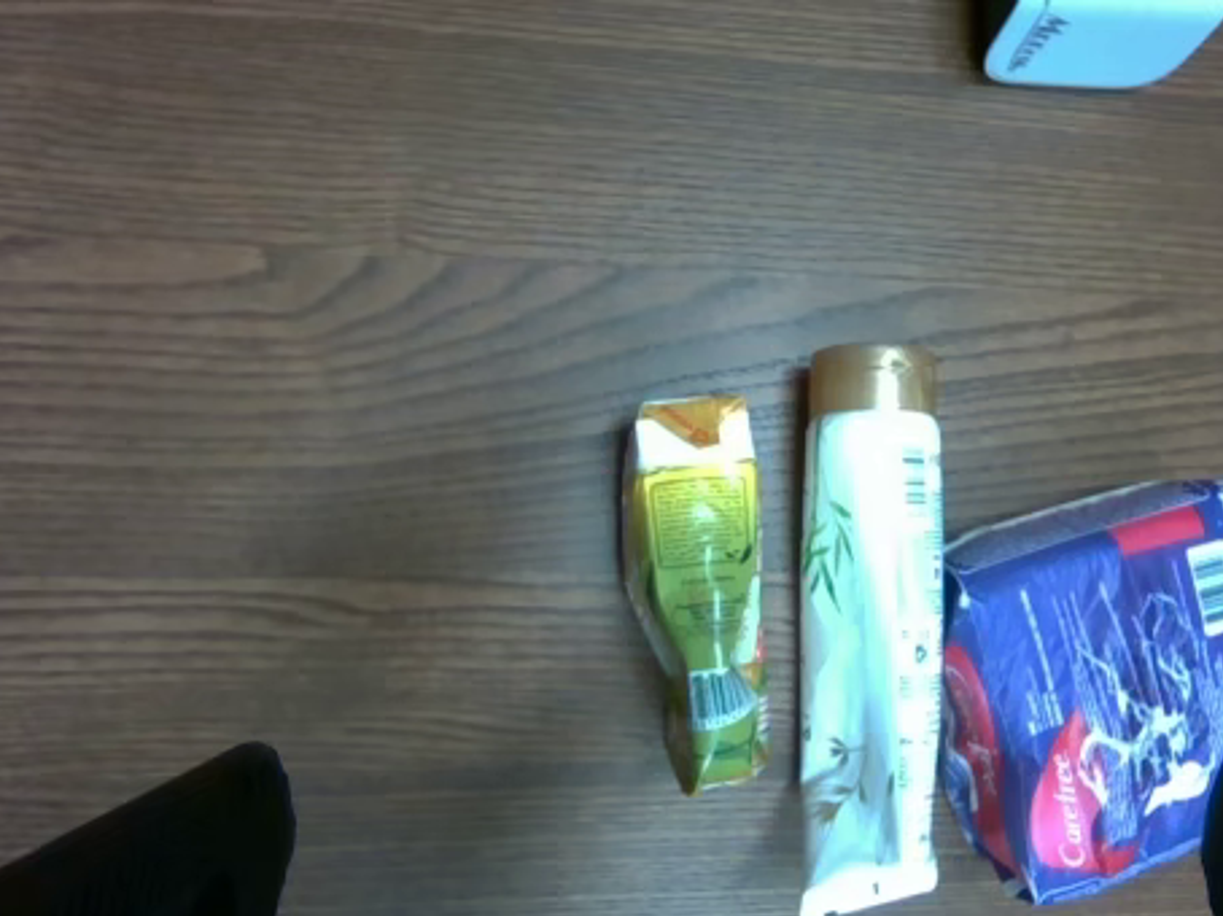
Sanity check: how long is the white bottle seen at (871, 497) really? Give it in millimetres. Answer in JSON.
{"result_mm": 195}

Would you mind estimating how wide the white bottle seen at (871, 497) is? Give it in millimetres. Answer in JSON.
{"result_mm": 52}

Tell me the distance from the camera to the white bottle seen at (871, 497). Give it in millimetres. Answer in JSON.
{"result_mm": 307}

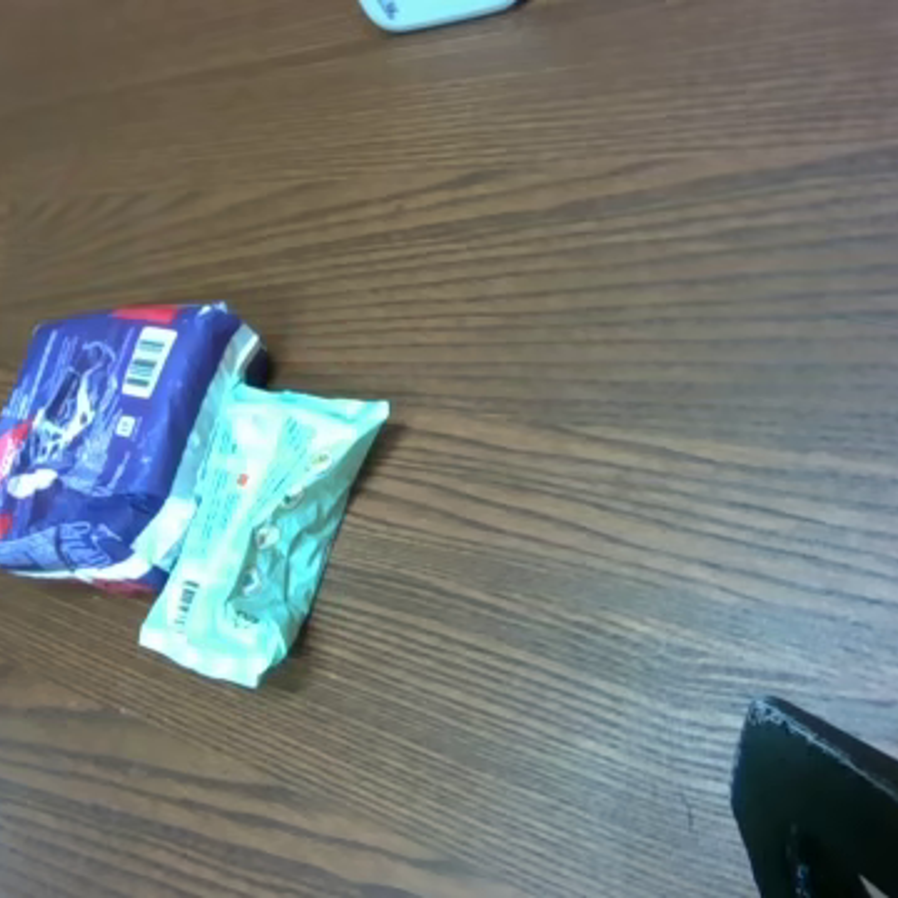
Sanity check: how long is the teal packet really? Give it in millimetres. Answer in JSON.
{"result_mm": 121}

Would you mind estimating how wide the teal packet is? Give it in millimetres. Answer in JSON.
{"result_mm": 58}

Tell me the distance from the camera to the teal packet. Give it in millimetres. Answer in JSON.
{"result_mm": 336}

